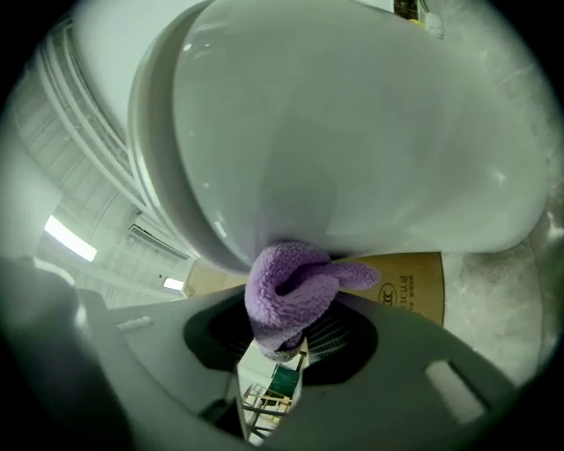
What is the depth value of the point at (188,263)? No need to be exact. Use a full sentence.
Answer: From the viewpoint of this photo, the point at (188,263) is 104 inches away.
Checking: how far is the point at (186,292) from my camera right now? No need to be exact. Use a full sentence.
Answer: The point at (186,292) has a depth from the camera of 11 inches.
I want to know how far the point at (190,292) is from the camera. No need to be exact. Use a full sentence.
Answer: The point at (190,292) appears at a camera distance of 11 inches.
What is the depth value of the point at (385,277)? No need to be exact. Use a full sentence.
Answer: From the viewpoint of this photo, the point at (385,277) is 9 inches away.
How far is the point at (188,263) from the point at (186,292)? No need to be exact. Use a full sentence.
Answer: The point at (188,263) and the point at (186,292) sit about 124 inches from each other.
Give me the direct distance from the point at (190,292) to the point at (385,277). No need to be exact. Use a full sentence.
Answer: Going straight from the point at (190,292) to the point at (385,277) covers 19 inches.
